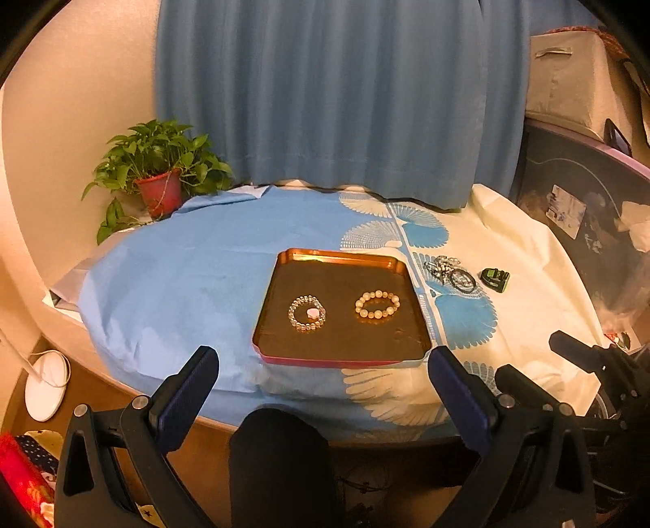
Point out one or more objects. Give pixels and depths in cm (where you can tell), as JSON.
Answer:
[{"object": "potted plant", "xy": [159, 178], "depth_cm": 54.1}, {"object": "blue curtain", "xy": [325, 101], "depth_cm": 61.8}, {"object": "clear bead bracelet", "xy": [293, 314]}, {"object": "green-black watch", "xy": [495, 280], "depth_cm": 46.0}, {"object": "pearl bracelet", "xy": [377, 293]}, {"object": "dark bangle", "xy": [463, 280]}]

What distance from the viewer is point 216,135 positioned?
67.4cm

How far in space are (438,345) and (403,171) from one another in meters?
0.572

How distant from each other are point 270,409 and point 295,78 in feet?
2.773

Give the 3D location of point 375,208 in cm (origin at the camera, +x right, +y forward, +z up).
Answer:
(15.9, 73.7, 20.6)

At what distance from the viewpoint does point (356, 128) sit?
696mm

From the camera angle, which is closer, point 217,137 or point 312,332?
point 312,332

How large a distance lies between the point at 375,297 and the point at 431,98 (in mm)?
626

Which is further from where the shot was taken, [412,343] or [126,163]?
[126,163]

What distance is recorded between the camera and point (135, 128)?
0.459 metres

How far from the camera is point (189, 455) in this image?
0.575 m

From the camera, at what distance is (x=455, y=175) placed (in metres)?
0.662

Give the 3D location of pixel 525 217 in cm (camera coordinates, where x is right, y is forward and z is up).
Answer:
(62.2, 57.2, 17.9)

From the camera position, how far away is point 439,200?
2.396 feet

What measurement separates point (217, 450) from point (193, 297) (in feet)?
1.907

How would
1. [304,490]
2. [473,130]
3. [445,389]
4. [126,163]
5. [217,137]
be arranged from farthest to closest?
[217,137], [473,130], [126,163], [304,490], [445,389]

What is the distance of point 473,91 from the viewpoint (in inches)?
19.13

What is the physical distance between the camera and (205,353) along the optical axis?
0.098 m
